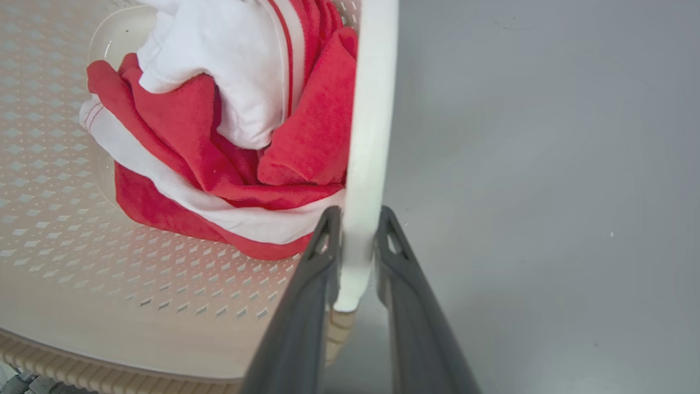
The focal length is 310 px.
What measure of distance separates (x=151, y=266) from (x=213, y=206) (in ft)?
0.242

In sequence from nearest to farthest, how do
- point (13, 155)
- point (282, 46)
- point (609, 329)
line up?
point (282, 46) < point (13, 155) < point (609, 329)

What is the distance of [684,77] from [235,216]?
1.271ft

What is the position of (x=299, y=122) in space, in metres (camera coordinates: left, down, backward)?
(0.029, -0.043, -0.177)

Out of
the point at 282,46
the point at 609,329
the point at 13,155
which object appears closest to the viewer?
the point at 282,46

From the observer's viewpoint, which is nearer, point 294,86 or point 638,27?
point 294,86

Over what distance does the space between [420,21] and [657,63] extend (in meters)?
0.211

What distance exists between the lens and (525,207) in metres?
0.304

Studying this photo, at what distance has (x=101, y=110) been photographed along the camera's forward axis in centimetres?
22.3

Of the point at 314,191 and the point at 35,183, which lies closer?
the point at 314,191

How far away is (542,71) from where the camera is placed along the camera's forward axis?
0.906ft

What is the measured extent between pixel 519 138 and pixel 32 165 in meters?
0.422

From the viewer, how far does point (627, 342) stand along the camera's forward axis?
1.018 feet

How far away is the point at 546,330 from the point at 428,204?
19.2cm

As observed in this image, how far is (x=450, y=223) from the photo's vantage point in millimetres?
327

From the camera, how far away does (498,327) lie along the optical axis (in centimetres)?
34.2

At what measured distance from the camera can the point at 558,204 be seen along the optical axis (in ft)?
0.973

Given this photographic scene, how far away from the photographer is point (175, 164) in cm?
19.4

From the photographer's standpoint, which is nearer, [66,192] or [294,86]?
[294,86]

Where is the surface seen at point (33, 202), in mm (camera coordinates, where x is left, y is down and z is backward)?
(244, 4, -227)

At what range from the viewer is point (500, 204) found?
0.310 m

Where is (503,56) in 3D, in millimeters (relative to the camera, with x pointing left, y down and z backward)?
(-142, -130, -281)

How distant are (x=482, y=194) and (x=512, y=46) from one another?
14.1cm
